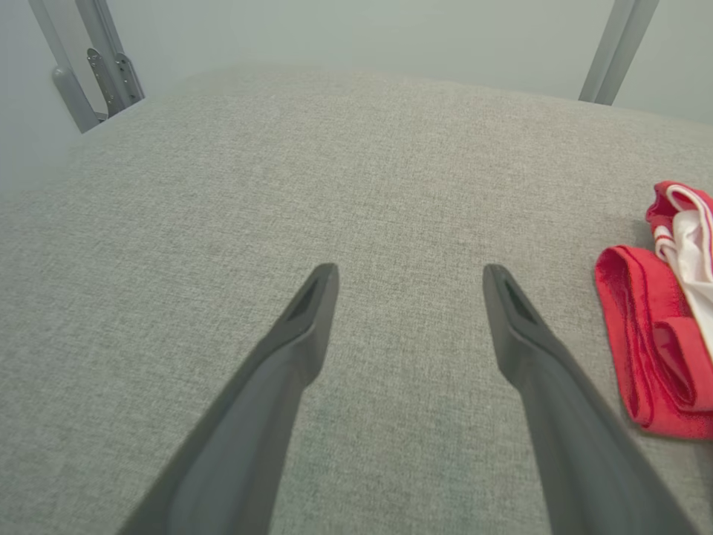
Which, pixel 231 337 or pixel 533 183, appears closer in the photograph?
pixel 231 337

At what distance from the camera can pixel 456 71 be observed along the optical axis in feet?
2.151

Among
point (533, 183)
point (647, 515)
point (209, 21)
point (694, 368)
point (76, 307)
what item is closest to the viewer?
point (647, 515)

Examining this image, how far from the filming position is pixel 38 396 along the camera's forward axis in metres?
0.159

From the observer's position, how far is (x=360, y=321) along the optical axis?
0.560 feet

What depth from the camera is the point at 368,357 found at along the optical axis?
0.160 metres

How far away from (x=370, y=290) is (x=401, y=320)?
0.075 feet

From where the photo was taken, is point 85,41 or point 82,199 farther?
point 85,41

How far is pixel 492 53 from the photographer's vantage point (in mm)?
617

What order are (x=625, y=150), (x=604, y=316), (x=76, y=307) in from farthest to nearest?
(x=625, y=150), (x=76, y=307), (x=604, y=316)

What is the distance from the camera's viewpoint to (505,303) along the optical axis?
8.3 cm

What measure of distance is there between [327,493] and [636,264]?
0.167m

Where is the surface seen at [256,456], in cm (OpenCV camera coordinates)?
(-1.7, 3.3, 6.7)

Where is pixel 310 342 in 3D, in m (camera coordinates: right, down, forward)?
(-0.010, 0.017, 0.084)

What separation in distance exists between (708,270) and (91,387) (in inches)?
10.68

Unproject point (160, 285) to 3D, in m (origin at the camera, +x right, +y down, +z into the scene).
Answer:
(-0.096, 0.009, 0.189)

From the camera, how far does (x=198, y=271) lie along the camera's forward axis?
0.635 feet

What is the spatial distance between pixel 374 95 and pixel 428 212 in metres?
0.185

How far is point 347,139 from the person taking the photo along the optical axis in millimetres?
276

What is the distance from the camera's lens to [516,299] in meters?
0.085

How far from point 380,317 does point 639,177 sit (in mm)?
222

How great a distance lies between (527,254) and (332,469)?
0.142 metres

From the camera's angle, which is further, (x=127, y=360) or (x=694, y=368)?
(x=127, y=360)
